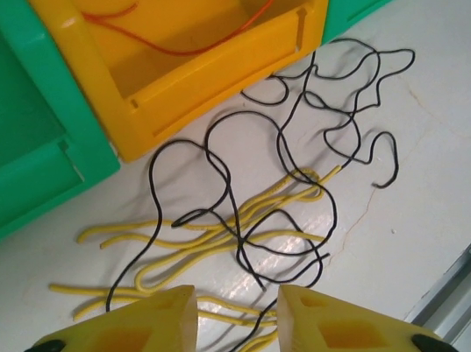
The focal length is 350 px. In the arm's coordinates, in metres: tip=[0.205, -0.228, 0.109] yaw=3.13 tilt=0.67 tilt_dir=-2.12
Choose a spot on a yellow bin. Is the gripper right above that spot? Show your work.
Yellow bin: at (159, 41)
Spot straight below the gripper: (171, 261)
Gap right in the picture ≈ -0.008 m
Gap up in the picture ≈ 0.115 m
Picture right, in the arm's axes = (cos(yaw), sin(yaw)) = (cos(3.13), sin(3.13)) = (-1.000, 0.012)
Picture up, in the arm's axes = (-sin(yaw), cos(yaw)) = (-0.012, -1.000)
Move = gap right * picture right + gap up * picture up = -0.008 * (-1.000, 0.012) + 0.115 * (-0.012, -1.000) = (0.007, -0.115) m
Goal = tip + move = (0.205, -0.228) + (0.007, -0.115) = (0.212, -0.343) m
Distance to move = sqrt(0.007^2 + (-0.115)^2) = 0.115 m
Lined up (within 0.02 m)? 0.115 >= 0.02, so no
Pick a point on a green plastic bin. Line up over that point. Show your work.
Green plastic bin: at (60, 153)
Spot straight below the gripper: (171, 261)
Gap right in the picture ≈ -0.050 m
Gap up in the picture ≈ 0.047 m
Picture right, in the arm's axes = (cos(yaw), sin(yaw)) = (cos(3.13), sin(3.13)) = (-1.000, 0.012)
Picture up, in the arm's axes = (-sin(yaw), cos(yaw)) = (-0.012, -1.000)
Move = gap right * picture right + gap up * picture up = -0.050 * (-1.000, 0.012) + 0.047 * (-0.012, -1.000) = (0.049, -0.048) m
Goal = tip + move = (0.205, -0.228) + (0.049, -0.048) = (0.254, -0.276) m
Distance to move = sqrt(0.049^2 + (-0.048)^2) = 0.069 m
Lined up before the move (within 0.02 m)? 0.069 >= 0.02, so no
